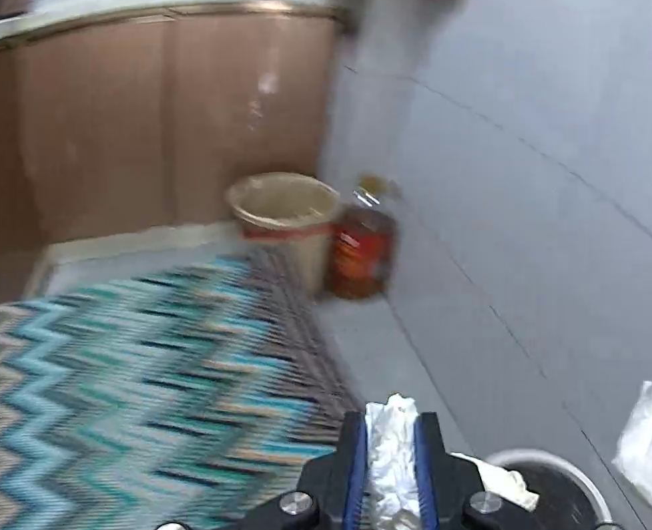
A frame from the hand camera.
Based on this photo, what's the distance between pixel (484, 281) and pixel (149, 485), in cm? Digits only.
65.3
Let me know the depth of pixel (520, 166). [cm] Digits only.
60.7
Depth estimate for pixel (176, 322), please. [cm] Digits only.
38.0
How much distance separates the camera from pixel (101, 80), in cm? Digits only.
90.7
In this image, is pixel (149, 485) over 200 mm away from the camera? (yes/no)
Yes.
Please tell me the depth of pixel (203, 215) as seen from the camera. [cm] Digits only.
123.6
